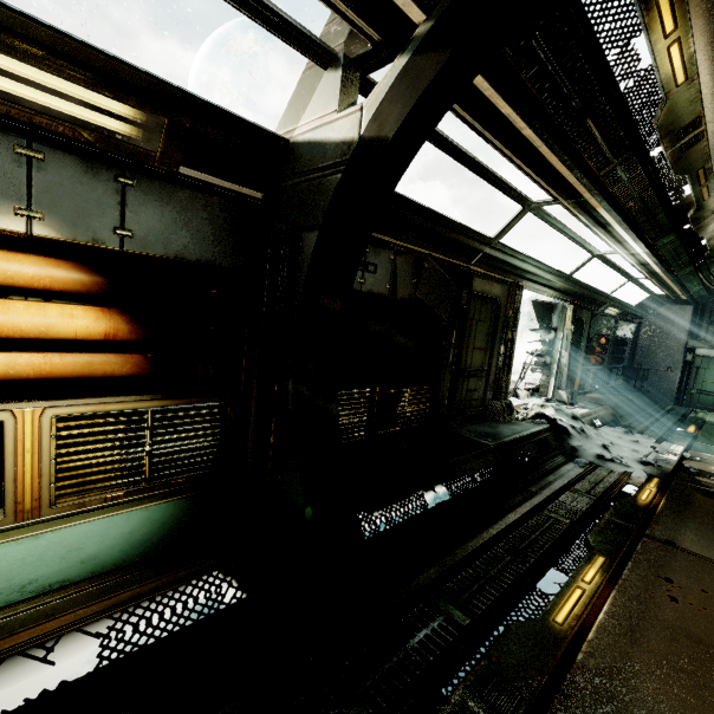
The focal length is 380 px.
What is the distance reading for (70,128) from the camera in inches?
95.4

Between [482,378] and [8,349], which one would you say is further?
[482,378]

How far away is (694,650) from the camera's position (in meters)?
2.82

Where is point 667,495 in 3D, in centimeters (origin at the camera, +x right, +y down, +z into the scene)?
(479, 215, 578)

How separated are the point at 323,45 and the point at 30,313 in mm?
2762

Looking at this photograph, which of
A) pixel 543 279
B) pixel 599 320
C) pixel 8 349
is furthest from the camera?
pixel 599 320

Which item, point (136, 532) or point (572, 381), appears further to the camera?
point (572, 381)

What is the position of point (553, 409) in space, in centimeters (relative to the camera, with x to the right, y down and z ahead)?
(435, 117, 830)

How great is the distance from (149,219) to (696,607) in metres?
5.69

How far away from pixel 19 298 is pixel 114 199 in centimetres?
96

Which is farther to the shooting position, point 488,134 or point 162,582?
point 488,134

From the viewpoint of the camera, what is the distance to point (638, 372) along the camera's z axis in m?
15.1

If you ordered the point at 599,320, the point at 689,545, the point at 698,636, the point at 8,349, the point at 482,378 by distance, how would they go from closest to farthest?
the point at 8,349, the point at 698,636, the point at 689,545, the point at 482,378, the point at 599,320

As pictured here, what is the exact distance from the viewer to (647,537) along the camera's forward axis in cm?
445

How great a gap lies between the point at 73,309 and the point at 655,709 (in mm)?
4744

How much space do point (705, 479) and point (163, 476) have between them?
874cm

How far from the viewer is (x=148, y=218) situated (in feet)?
9.69

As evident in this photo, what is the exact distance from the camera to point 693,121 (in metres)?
4.02

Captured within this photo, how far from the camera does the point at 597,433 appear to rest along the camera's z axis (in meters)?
8.14

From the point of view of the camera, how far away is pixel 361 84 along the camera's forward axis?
3063 mm

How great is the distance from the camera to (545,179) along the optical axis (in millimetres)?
4503

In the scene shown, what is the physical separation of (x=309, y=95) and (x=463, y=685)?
14.1 ft

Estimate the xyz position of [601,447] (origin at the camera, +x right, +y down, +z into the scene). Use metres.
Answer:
(4.74, 1.76, 7.27)
